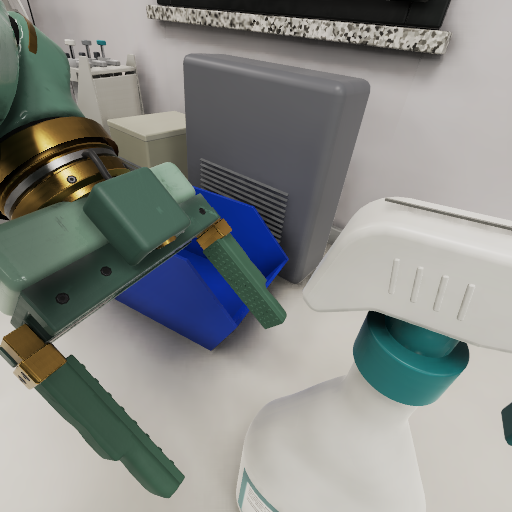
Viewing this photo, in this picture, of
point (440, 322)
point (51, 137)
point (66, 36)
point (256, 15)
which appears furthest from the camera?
point (66, 36)

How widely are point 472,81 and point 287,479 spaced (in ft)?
1.442

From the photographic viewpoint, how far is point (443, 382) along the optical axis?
9.3cm

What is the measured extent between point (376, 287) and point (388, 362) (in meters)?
0.027

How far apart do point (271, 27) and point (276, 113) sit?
0.199m

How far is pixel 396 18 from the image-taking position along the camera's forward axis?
362 mm

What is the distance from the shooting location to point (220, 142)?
1.373 feet

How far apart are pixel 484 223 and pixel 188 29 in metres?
0.664

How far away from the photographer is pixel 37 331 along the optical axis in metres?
0.129

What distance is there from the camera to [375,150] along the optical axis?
44.8 cm

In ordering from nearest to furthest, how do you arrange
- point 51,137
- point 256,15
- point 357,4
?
point 51,137 < point 357,4 < point 256,15

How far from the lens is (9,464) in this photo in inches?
9.74

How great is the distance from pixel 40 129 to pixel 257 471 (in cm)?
20.5

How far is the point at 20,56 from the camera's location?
14.2 centimetres

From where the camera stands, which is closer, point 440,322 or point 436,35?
point 440,322

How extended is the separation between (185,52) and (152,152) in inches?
9.49

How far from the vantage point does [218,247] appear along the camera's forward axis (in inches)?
8.16

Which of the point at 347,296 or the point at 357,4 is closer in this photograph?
the point at 347,296

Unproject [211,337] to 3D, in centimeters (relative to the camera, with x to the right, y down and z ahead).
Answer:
(-4.9, 9.1, 33.6)

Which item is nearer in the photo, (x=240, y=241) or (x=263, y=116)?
(x=263, y=116)

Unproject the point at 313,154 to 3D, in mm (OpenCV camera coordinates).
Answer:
(65, -114, 339)

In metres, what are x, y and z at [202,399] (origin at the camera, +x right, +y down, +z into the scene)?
(-0.054, 0.145, 0.305)

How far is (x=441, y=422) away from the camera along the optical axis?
0.310 meters
